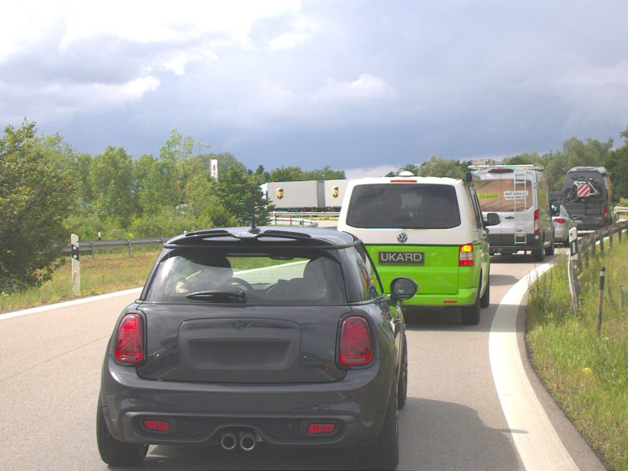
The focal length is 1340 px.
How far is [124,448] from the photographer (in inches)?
289

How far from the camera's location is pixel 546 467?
8126 millimetres

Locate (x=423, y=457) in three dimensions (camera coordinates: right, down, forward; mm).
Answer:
(602, 1213, 7404)

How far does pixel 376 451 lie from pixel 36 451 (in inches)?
95.7

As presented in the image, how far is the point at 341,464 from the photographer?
7657 mm

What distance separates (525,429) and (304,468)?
2319 millimetres

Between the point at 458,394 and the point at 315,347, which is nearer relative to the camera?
the point at 315,347

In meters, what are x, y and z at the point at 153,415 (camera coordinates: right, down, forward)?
(-0.87, 0.97, 7.26)

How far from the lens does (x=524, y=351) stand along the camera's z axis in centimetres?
1463

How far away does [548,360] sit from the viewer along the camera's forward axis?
1328 cm

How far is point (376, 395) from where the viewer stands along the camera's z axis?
23.8 ft

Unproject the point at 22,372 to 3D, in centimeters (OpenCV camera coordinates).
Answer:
(-273, 127, 1255)

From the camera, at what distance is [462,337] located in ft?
53.1

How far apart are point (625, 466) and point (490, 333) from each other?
8394mm

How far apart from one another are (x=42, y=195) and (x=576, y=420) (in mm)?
25164

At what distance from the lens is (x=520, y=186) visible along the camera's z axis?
35004 mm

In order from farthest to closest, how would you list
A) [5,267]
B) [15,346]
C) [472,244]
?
[5,267], [472,244], [15,346]

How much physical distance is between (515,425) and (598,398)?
4.78ft

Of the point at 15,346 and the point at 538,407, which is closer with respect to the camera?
the point at 538,407

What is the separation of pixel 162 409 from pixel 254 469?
93cm

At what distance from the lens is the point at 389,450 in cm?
735

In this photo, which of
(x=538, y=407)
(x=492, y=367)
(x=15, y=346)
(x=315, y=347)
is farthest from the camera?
(x=15, y=346)

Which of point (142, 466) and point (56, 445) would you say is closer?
point (142, 466)
